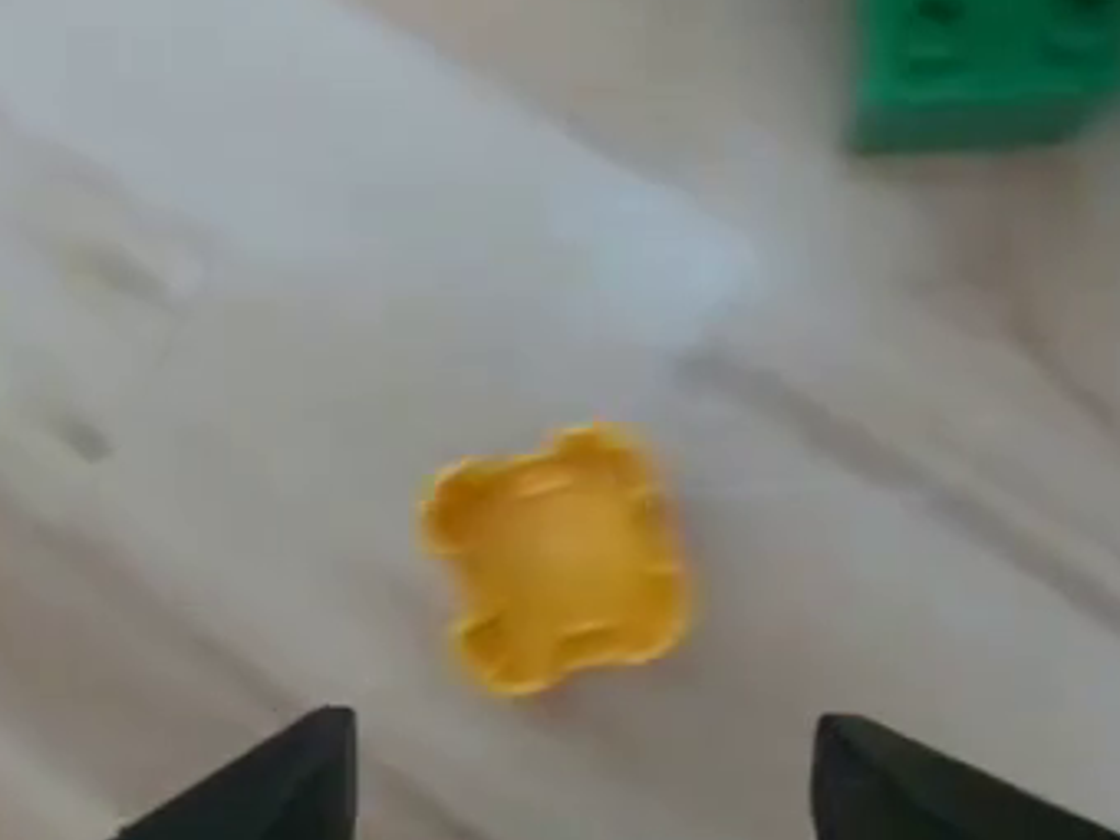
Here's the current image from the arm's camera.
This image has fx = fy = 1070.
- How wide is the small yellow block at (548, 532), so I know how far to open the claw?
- 30 millimeters
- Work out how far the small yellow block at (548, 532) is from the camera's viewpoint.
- 148 millimeters
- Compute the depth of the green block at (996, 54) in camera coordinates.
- 131 millimeters
